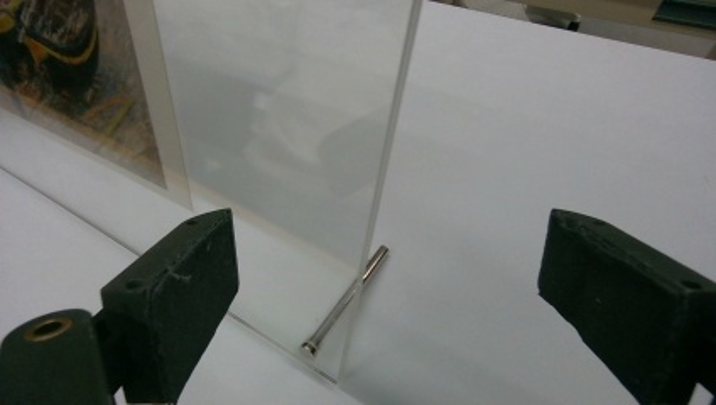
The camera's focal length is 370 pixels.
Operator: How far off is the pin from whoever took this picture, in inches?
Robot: 6.8
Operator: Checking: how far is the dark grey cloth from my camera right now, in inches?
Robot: Not in frame.
